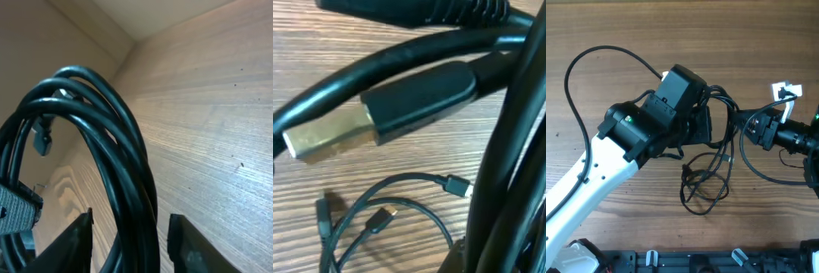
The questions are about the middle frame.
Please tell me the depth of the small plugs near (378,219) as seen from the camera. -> Roughly 12.5 in from the viewpoint.
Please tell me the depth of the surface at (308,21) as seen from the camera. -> Roughly 11.6 in from the viewpoint.
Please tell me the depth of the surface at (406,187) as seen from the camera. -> Roughly 12.8 in from the viewpoint.
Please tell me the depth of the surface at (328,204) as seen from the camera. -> Roughly 12.2 in from the viewpoint.
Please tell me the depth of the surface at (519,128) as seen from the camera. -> Roughly 2.4 in from the viewpoint.
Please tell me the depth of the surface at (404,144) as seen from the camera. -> Roughly 12.7 in from the viewpoint.
